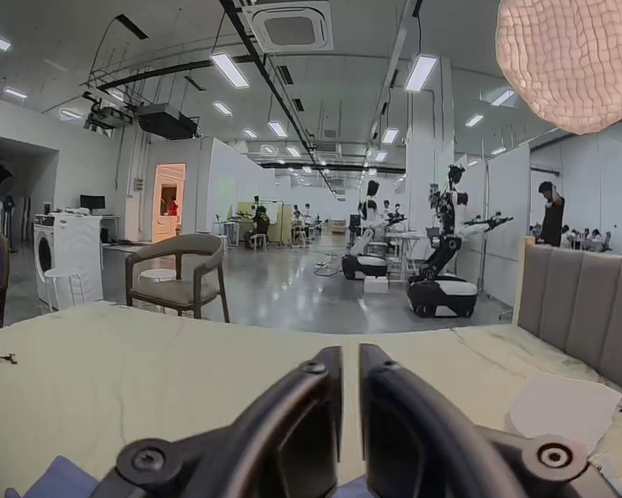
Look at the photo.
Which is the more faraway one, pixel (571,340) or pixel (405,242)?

pixel (405,242)

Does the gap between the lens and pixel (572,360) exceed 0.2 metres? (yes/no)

yes

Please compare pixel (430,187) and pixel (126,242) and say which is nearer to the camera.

pixel (430,187)

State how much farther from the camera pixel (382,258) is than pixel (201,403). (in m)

around 3.56 metres

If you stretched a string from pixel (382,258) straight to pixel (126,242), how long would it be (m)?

around 6.47 metres

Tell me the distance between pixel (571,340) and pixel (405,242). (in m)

around 3.48 metres

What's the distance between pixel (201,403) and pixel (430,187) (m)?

around 6.01 metres

